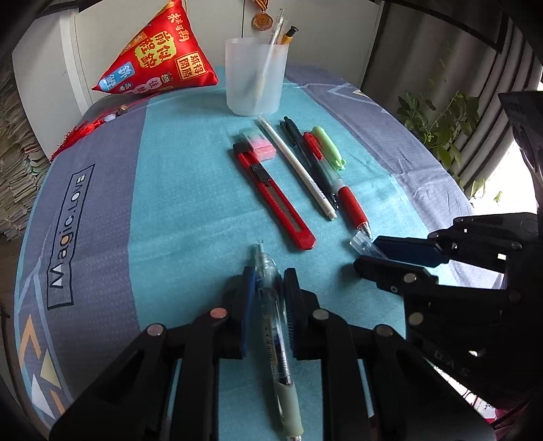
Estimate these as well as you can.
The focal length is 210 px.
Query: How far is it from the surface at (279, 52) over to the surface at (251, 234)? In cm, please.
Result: 20 centimeters
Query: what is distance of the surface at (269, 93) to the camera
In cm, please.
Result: 22 centimeters
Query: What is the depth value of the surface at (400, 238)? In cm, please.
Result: 13 centimeters
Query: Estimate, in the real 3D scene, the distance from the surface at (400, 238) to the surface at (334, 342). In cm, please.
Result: 10 centimeters
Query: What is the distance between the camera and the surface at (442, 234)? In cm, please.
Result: 10 centimeters
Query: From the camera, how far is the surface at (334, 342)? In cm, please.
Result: 6 centimeters
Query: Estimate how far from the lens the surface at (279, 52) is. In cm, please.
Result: 17 centimeters
